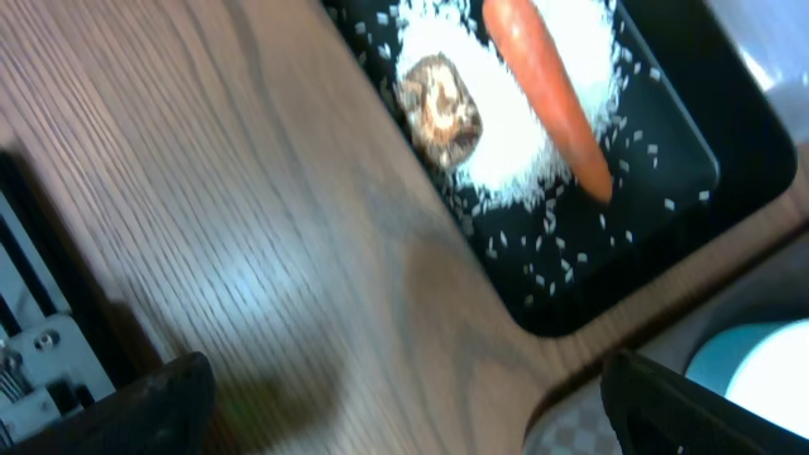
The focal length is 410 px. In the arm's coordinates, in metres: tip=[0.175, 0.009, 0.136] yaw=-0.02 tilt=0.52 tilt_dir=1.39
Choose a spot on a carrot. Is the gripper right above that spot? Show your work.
Carrot: pixel (515, 24)
Spot straight below the gripper: (381, 299)
Error right in the picture: about 0.071 m
Error up in the picture: about 0.156 m
Picture right, in the arm's axes = (cos(yaw), sin(yaw)) = (cos(-0.02), sin(-0.02)) = (1.000, -0.020)
Picture up, in the arm's axes = (-sin(yaw), cos(yaw)) = (0.020, 1.000)
Move = error right * picture right + error up * picture up = 0.071 * (1.000, -0.020) + 0.156 * (0.020, 1.000) = (0.074, 0.155) m
New position = tip + move = (0.175, 0.009) + (0.074, 0.155) = (0.249, 0.164) m
Distance to move = sqrt(0.074^2 + 0.155^2) = 0.172 m
Lined up (within 0.02 m)? 0.172 >= 0.02, so no
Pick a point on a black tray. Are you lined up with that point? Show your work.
Black tray: pixel (735, 139)
Spot straight below the gripper: (381, 299)
Error right in the picture: about 0.211 m
Error up in the picture: about 0.098 m
Picture right, in the arm's axes = (cos(yaw), sin(yaw)) = (cos(-0.02), sin(-0.02)) = (1.000, -0.020)
Picture up, in the arm's axes = (-sin(yaw), cos(yaw)) = (0.020, 1.000)
Move = error right * picture right + error up * picture up = 0.211 * (1.000, -0.020) + 0.098 * (0.020, 1.000) = (0.213, 0.094) m
New position = tip + move = (0.175, 0.009) + (0.213, 0.094) = (0.388, 0.103) m
Distance to move = sqrt(0.213^2 + 0.094^2) = 0.233 m
Lined up (within 0.02 m)? 0.233 >= 0.02, so no
